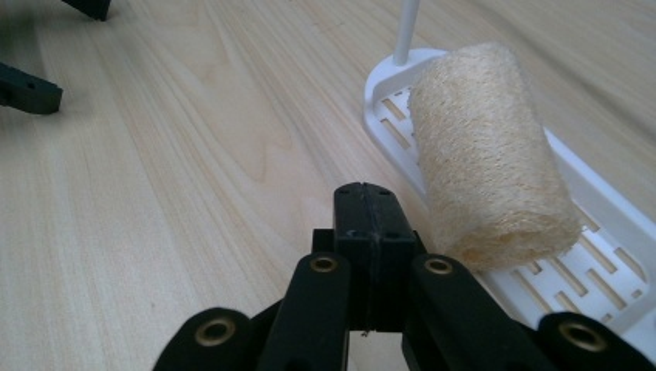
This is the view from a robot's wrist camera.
What is the distance between the white slotted tray at (593, 282) and the pale tan loofah roll at (505, 221), measured point to point (cm)?
7.0 cm.

Between the white slotted tray and the pale tan loofah roll, what's closest to the camera?
The pale tan loofah roll.

The pale tan loofah roll — real length (cm)?
8.5 cm.

